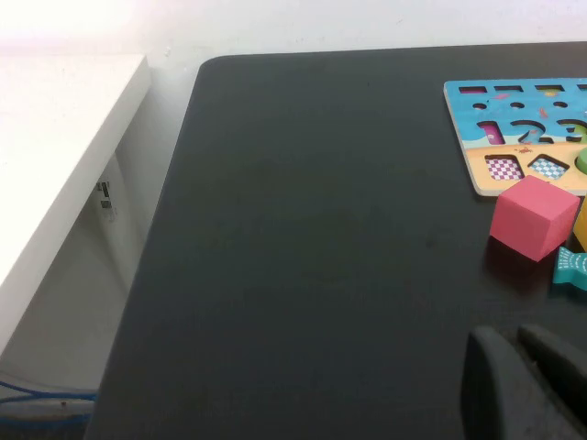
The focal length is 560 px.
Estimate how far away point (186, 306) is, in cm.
34.8
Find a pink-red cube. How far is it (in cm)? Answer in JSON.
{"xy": [532, 217], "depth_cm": 36.5}
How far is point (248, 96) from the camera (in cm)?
57.5
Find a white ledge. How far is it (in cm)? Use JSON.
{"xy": [56, 173], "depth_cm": 46.4}
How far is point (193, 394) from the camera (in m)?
0.299
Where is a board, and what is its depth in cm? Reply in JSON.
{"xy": [514, 137], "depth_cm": 48.8}
